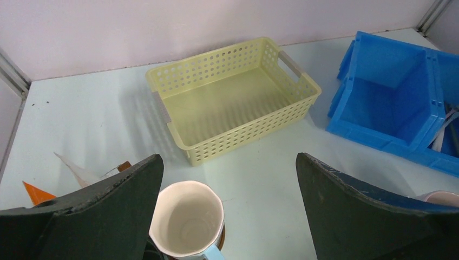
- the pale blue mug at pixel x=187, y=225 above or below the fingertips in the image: below
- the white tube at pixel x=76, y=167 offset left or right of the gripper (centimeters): left by 18
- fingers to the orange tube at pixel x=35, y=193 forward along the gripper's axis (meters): 0.03
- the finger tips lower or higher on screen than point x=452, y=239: higher
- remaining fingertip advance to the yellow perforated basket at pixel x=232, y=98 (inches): 13
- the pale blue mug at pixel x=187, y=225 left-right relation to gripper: left
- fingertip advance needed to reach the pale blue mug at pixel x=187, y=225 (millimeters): 34
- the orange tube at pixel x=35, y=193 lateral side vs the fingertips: left
